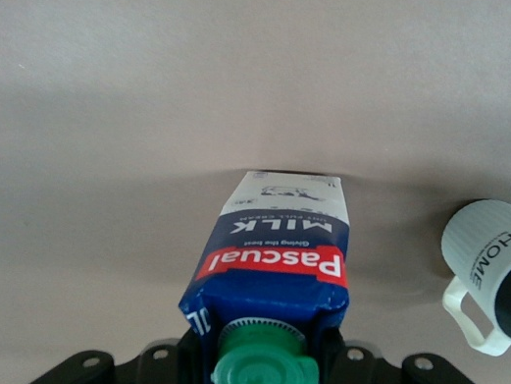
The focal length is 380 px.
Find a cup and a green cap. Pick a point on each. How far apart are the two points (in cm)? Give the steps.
Cup: at (505, 255), depth ≈ 24.9 cm
Green cap: at (263, 373), depth ≈ 12.1 cm
Gap in the image plane ≈ 15.1 cm
Depth gap = 24.9 - 12.1 = 12.8 cm
Total distance = sqrt(gap in the image plane^2 + depth gap^2) = sqrt(15.1^2 + 12.8^2) = 19.8 cm
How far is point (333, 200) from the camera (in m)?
0.232
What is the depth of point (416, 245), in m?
0.340
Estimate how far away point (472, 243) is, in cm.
28.8
